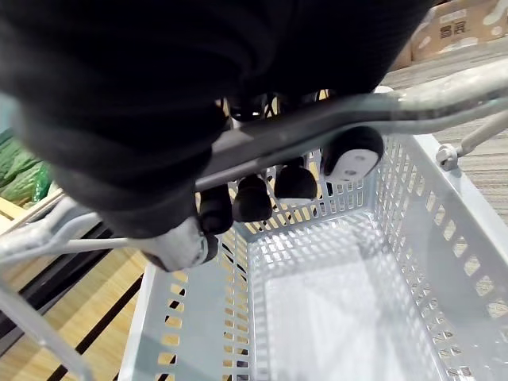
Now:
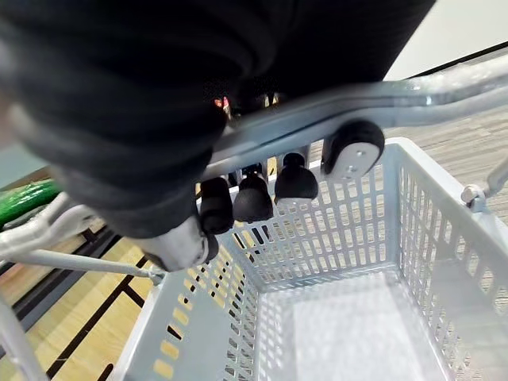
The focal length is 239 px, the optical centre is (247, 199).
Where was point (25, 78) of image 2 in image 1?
on the gripper
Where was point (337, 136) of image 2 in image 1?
on the gripper
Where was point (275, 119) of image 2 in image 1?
moved
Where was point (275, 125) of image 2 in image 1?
moved
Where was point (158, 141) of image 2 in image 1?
on the gripper
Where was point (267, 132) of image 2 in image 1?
moved
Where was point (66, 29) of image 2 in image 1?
on the gripper
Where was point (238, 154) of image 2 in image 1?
moved
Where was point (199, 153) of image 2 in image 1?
on the gripper
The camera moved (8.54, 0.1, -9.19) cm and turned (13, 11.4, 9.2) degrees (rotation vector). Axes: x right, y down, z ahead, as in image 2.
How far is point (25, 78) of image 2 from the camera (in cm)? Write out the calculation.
In image 1: it moves with the camera, so can't triangulate
Depth ≈ 3.9 cm
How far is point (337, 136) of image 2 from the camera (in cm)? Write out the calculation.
In image 1: it moves with the camera, so can't triangulate
Depth ≈ 7.8 cm
